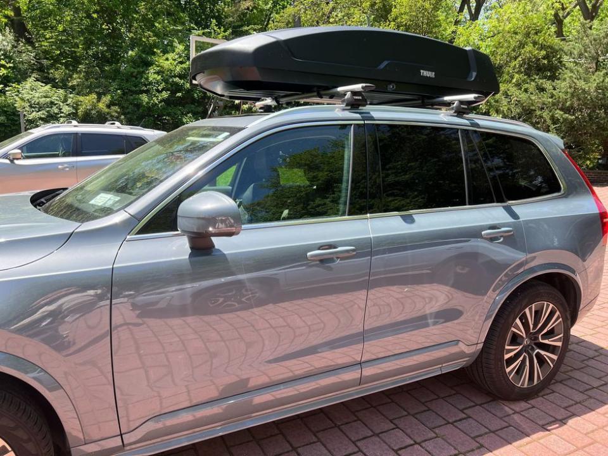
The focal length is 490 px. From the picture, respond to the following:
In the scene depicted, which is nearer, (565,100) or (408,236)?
(408,236)

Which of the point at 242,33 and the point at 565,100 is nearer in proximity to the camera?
the point at 565,100

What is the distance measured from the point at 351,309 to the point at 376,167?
813mm

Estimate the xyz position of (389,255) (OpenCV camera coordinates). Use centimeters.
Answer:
(46, 15, 265)

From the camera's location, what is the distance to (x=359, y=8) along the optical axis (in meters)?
22.2

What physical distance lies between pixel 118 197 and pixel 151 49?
22.1m

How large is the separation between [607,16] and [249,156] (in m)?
31.2

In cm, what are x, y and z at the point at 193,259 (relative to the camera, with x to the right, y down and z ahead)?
(-48, 14, 217)

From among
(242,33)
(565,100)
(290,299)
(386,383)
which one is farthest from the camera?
(242,33)

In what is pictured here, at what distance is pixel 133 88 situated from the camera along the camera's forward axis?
67.5 ft

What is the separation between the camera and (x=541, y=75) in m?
18.2

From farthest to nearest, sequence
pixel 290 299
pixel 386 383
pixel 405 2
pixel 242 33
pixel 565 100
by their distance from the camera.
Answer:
pixel 242 33 → pixel 405 2 → pixel 565 100 → pixel 386 383 → pixel 290 299

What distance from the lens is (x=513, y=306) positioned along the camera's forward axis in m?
3.18

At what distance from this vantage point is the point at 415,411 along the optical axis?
327 centimetres

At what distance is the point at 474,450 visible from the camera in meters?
2.85

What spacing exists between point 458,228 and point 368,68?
3.96ft

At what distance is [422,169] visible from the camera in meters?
2.97

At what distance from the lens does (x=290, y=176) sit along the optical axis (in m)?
2.56

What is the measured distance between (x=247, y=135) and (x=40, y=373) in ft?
4.46

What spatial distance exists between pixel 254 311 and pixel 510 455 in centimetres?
175

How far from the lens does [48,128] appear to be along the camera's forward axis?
917 cm

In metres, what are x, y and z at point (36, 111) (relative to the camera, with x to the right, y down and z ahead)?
(-10.51, -4.59, 19.42)

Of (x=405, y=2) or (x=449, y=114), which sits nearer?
(x=449, y=114)
